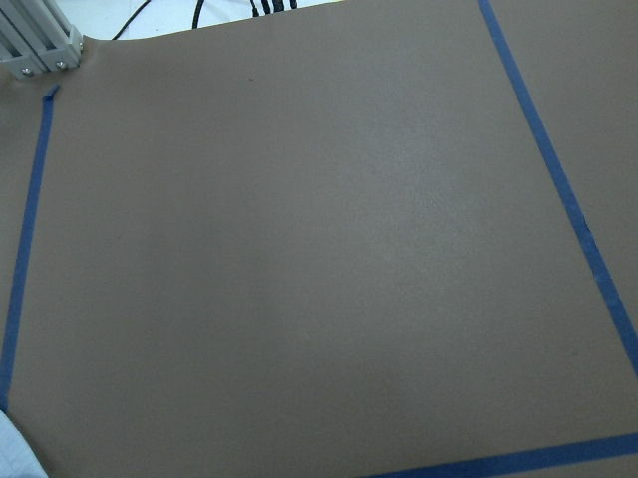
The z-distance from the camera to the surface at x=310, y=234 is 330 mm.
The z-distance from the camera to the surface at x=444, y=33 is 402 mm.
The z-distance from the camera to the surface at x=489, y=379 is 274 mm.
The z-distance from the camera to the surface at x=91, y=248 is 345 mm.
The z-distance from the camera to the surface at x=304, y=217 is 337 mm.
